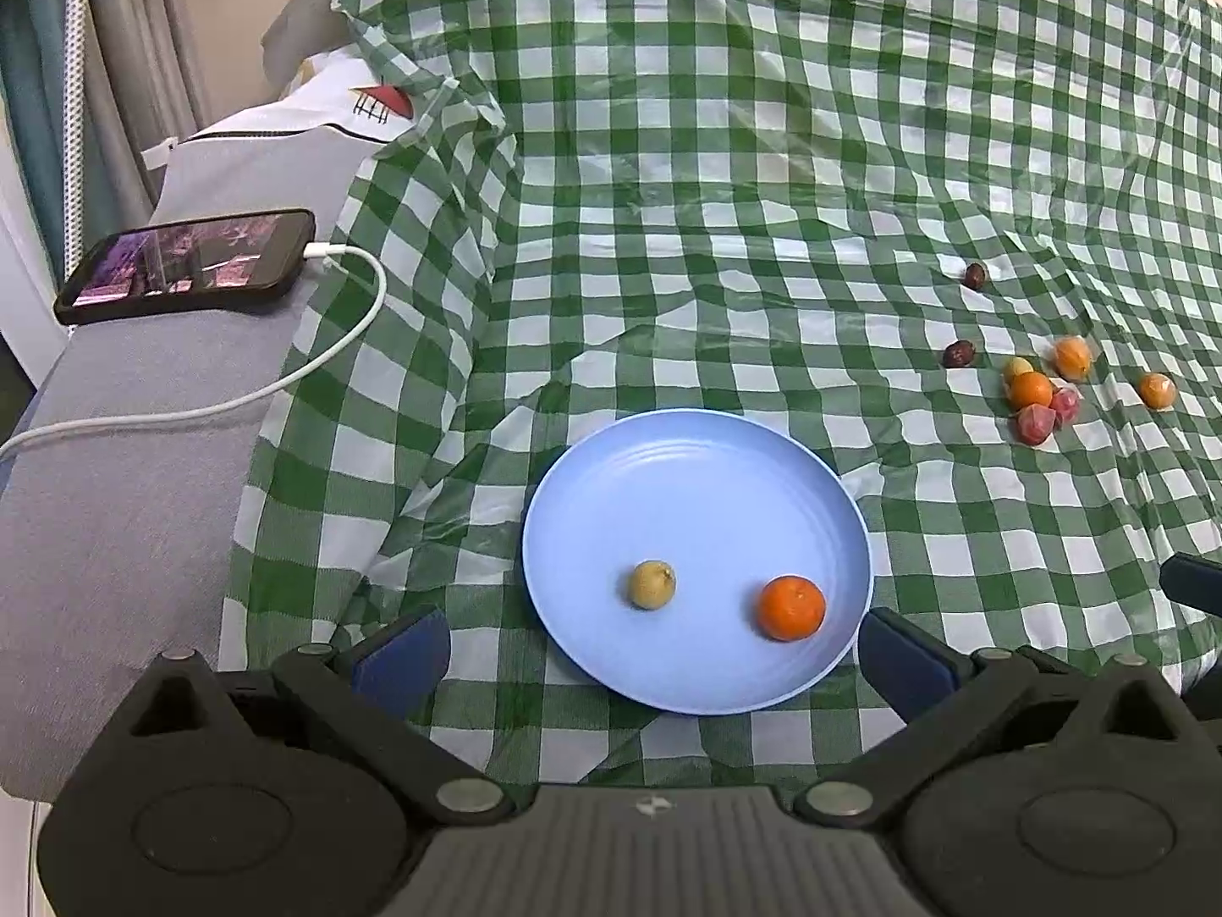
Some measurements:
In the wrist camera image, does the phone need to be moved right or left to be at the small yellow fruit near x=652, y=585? right
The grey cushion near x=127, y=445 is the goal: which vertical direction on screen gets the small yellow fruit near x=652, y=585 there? up
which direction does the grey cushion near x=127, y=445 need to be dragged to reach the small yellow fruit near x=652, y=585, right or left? right
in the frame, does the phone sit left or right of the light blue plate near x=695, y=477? left
